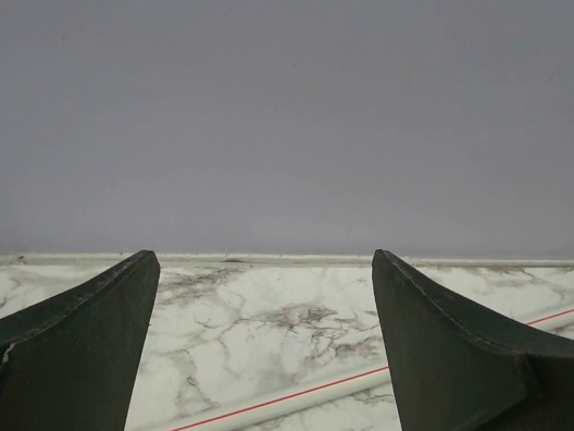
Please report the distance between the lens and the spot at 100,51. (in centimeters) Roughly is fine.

It's 36 cm away.

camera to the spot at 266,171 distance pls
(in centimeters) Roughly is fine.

The camera is 48 cm from the spot at 266,171.

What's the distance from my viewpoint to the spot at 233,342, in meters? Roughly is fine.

Maybe 0.52 m.

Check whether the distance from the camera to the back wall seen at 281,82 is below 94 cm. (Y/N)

Y

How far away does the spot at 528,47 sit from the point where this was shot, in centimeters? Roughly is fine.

38 cm or so.

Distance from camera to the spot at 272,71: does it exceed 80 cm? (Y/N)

N

